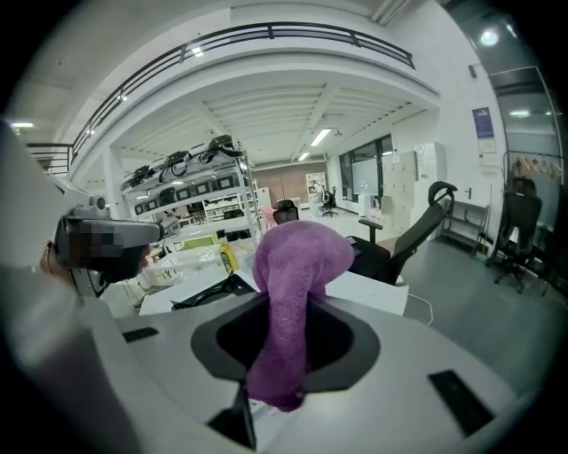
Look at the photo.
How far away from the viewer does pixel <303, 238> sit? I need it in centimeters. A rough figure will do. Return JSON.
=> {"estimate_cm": 11}
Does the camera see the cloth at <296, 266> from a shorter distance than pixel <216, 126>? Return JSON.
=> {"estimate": true}
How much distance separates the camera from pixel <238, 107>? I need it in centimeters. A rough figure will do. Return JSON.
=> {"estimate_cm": 176}
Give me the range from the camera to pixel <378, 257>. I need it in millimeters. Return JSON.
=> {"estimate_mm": 982}
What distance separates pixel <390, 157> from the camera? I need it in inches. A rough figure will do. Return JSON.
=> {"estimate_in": 89}
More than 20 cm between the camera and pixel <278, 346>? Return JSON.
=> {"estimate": false}
